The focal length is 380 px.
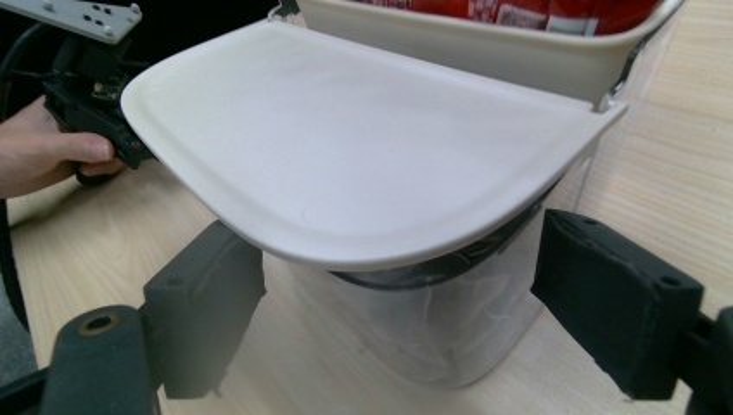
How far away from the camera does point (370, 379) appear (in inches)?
7.38

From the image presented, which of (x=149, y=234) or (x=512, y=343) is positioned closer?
(x=512, y=343)

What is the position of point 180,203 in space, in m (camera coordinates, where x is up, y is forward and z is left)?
(0.003, 0.315, 0.156)

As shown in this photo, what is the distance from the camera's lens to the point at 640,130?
24.5 centimetres

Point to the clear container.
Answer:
(433,329)

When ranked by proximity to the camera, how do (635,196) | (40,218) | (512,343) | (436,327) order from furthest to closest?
(40,218) > (635,196) > (512,343) > (436,327)

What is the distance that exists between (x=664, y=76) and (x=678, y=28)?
69 millimetres

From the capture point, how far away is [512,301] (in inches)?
5.46

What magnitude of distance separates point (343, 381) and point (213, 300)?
0.456ft

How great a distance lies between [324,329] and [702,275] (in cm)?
19.2

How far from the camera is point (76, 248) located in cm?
31.1

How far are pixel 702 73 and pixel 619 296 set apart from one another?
0.294 meters

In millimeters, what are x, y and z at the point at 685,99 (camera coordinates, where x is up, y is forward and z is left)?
(73, 253, -217)

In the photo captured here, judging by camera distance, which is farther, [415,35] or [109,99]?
[109,99]

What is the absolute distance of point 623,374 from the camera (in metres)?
0.071

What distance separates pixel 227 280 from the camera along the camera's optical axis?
0.077m

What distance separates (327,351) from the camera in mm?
202

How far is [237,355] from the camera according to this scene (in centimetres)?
21.3
